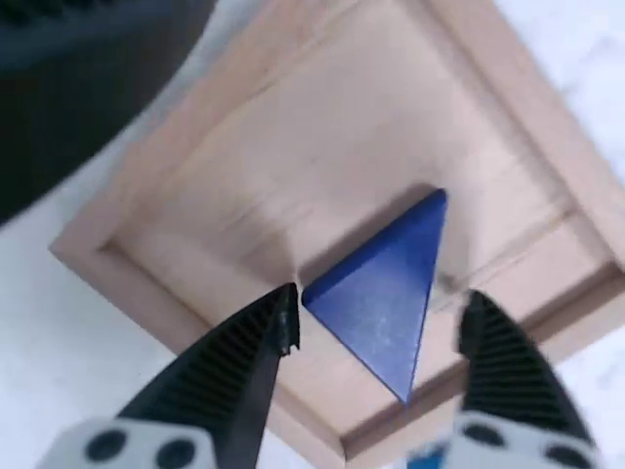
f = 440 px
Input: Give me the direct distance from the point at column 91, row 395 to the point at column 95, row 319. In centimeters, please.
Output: 3.0
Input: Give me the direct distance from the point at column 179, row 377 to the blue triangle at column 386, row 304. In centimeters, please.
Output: 5.2
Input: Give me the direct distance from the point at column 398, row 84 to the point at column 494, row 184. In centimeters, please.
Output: 3.4
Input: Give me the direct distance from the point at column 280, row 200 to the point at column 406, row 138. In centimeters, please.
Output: 3.4
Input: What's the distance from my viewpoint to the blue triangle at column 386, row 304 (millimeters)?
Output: 114
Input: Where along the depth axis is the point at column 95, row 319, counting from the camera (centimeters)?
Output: 13.0
